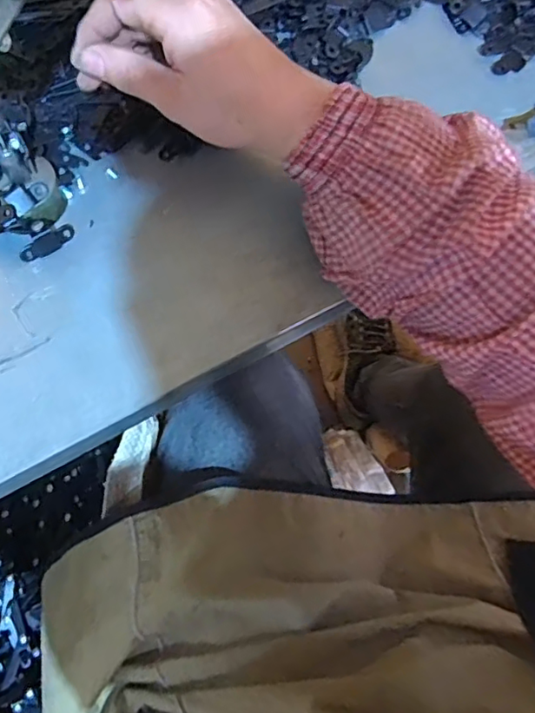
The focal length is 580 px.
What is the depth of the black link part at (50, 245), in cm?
34.1
